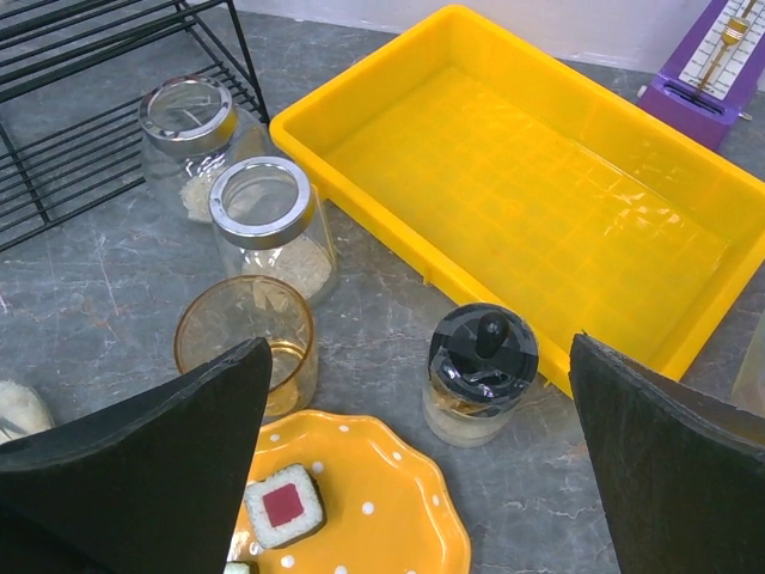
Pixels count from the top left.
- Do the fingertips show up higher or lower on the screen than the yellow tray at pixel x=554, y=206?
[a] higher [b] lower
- b
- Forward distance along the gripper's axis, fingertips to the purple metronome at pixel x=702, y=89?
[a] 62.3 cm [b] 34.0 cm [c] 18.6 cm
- b
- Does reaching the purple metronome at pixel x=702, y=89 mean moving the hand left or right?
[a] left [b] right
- b
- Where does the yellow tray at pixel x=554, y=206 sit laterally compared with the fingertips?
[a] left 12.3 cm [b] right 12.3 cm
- b
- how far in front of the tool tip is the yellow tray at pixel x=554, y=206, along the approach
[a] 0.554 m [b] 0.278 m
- b
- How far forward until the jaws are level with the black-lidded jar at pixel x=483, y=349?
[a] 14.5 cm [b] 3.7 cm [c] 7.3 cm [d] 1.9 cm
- c
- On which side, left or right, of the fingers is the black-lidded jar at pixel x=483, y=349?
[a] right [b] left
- a
